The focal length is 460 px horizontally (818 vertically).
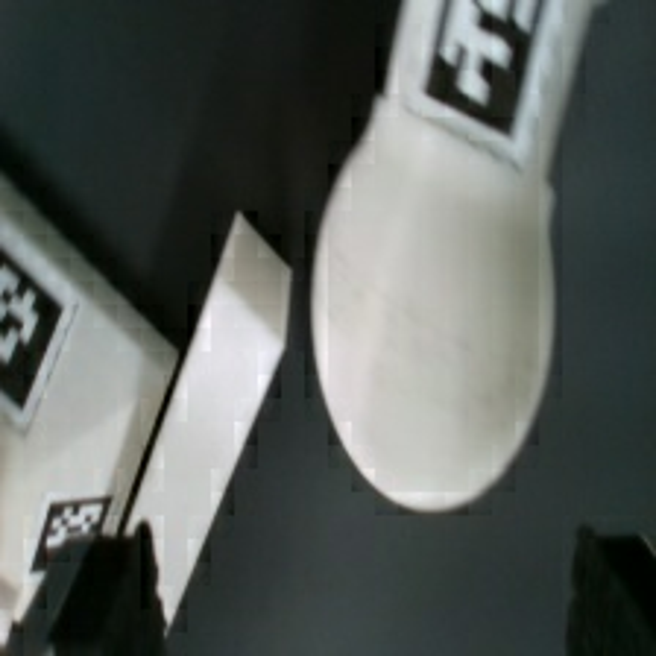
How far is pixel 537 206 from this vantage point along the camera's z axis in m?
0.099

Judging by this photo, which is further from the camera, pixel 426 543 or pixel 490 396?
pixel 426 543

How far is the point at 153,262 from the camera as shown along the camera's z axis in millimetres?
152

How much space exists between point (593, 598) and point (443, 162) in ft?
0.175

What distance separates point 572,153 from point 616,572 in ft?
0.311

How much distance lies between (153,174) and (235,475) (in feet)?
0.225

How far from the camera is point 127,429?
0.154m

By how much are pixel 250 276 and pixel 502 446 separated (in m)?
0.071

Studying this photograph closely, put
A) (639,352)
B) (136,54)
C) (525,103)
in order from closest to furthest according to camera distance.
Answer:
(525,103) < (136,54) < (639,352)

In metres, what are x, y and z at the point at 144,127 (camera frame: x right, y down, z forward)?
(-0.057, -0.033, 0.141)

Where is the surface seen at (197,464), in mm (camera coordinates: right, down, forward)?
(-40, 23, 135)

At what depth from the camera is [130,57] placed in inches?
5.37

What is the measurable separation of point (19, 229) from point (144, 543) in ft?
0.310

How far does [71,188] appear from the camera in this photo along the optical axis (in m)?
0.146

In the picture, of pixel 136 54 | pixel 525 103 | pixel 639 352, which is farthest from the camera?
pixel 639 352

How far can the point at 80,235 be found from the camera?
0.150 m

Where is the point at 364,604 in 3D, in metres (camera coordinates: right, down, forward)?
(0.013, 0.066, 0.192)

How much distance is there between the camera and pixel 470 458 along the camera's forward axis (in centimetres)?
10.1

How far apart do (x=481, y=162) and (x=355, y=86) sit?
0.054 m

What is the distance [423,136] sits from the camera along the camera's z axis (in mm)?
99

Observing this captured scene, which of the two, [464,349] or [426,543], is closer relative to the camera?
[464,349]

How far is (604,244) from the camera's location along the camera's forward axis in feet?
0.502

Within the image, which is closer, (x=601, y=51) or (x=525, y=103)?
(x=525, y=103)
